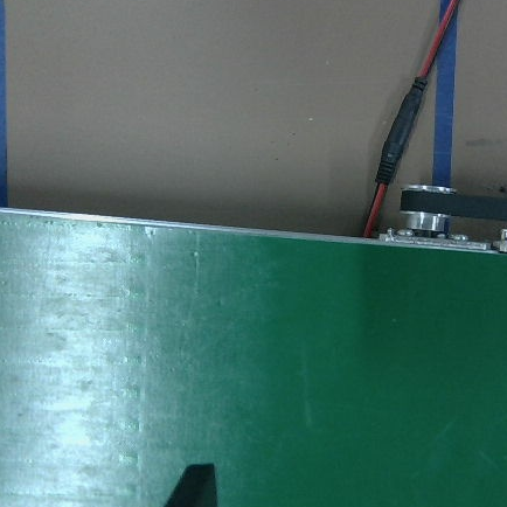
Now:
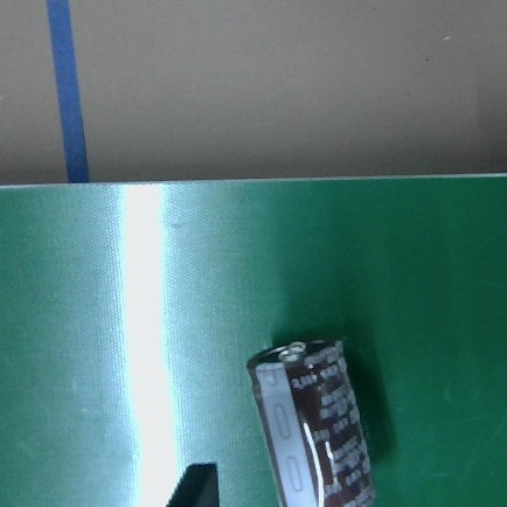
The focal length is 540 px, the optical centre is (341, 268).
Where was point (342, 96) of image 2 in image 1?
[225, 153]
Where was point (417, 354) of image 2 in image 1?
[243, 362]
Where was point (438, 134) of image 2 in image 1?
[298, 192]
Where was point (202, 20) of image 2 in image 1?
[116, 79]
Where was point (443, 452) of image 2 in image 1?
[256, 438]
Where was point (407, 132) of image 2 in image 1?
[273, 188]
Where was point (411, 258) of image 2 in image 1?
[244, 290]
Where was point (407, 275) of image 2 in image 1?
[240, 302]
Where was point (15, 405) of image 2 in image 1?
out of view
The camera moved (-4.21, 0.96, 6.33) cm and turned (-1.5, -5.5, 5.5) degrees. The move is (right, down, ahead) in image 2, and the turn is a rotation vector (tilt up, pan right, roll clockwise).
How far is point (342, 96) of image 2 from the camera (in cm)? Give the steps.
Same point in image 1: (225, 153)
Lens distortion: small
With the camera's turn undone = (225, 153) rotated by (1.5, 5.5, -5.5) degrees = (267, 149)
Parallax in x = 267 − 342 = -75 px
Pixels from centre = 267 − 341 = -74 px
Depth = (focal length × move right − pixels from centre × move ahead) / parallax = (540 × (-4.21) − (-74) × 6.33) / (-75) = (-2273.4 − (-468.42)) / (-75) = -1804.98 / (-75) = 24.1 cm
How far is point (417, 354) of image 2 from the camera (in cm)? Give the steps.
Same point in image 1: (243, 362)
Lens distortion: small
With the camera's turn undone = (243, 362) rotated by (1.5, 5.5, -5.5) degrees = (305, 353)
Parallax in x = 305 − 417 = -112 px
Pixels from centre = 305 − 341 = -36 px
Depth = (focal length × move right − pixels from centre × move ahead) / parallax = (540 × (-4.21) − (-36) × 6.33) / (-112) = (-2273.4 − (-227.88)) / (-112) = -2045.52 / (-112) = 18.3 cm
